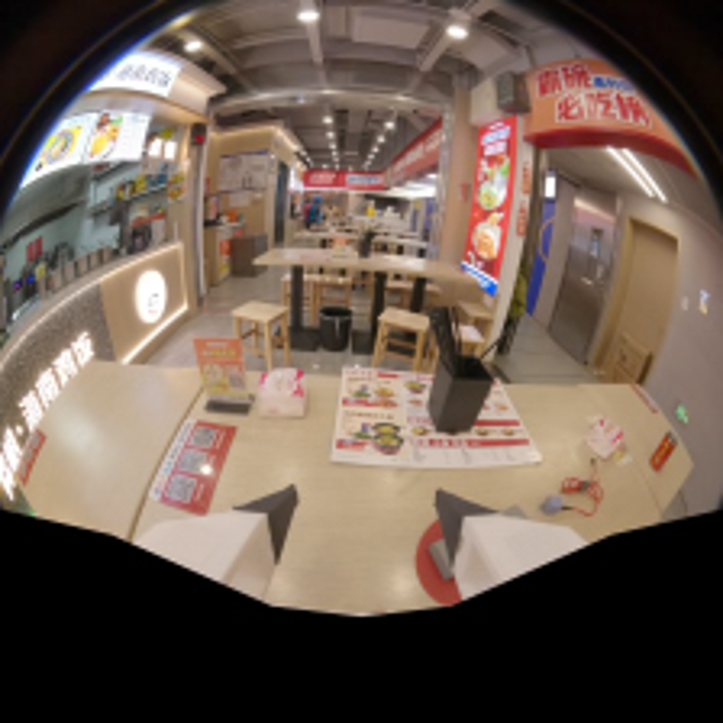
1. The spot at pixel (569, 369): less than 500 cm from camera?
yes
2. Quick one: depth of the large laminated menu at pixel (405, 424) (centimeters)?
53.5 cm
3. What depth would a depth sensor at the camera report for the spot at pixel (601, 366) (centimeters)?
258.6 cm
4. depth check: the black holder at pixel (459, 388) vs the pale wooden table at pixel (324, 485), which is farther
the black holder
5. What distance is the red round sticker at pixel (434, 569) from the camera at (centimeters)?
28.7 cm
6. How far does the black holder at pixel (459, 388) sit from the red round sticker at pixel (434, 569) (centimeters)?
30.0 cm
